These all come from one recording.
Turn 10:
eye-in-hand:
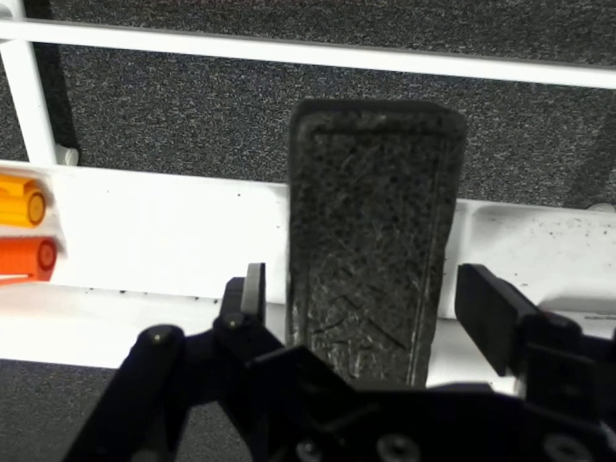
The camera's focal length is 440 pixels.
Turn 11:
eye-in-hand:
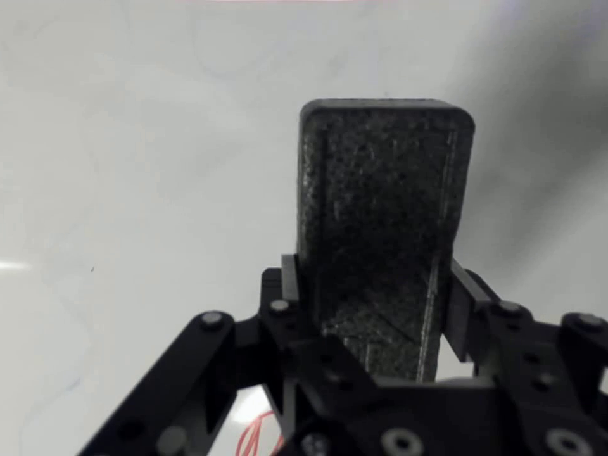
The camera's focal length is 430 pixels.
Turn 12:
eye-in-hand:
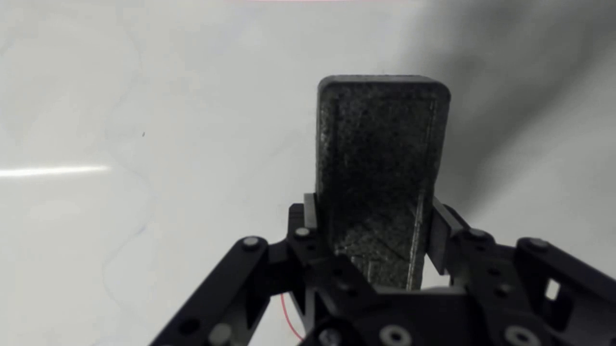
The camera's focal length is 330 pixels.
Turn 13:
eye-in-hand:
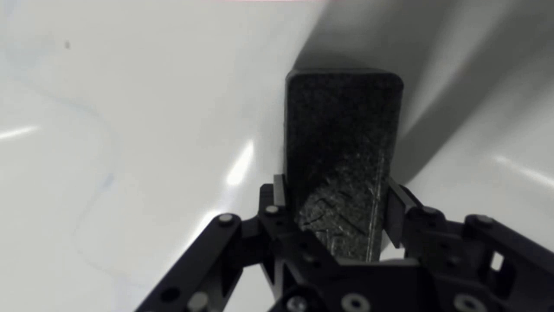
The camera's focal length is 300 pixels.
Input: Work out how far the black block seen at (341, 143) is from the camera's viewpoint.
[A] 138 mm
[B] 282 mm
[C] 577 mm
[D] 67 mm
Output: [A]
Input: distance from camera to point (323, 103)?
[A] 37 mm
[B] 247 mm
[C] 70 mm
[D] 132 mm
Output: [D]
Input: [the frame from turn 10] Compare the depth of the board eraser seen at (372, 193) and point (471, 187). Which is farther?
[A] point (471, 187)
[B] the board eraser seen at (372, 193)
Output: [A]
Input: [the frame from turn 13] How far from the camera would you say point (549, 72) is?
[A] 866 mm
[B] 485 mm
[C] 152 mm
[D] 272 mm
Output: [C]
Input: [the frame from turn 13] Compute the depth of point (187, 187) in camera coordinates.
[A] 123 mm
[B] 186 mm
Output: [B]
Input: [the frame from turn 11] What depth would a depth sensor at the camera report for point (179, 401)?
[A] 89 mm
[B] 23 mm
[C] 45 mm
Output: [A]
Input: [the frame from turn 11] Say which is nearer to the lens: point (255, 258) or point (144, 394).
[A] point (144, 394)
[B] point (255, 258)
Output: [A]
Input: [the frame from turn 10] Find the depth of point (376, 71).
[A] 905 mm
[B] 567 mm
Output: [A]
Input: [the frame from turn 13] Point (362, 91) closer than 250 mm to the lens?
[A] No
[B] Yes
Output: [B]
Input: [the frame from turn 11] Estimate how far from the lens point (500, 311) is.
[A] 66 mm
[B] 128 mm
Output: [B]
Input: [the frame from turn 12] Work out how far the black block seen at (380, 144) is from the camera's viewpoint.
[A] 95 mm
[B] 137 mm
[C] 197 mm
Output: [B]
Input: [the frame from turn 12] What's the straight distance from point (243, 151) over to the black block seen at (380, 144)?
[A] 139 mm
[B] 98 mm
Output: [A]
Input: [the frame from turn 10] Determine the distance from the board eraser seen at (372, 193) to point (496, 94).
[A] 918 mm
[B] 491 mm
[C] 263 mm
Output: [A]
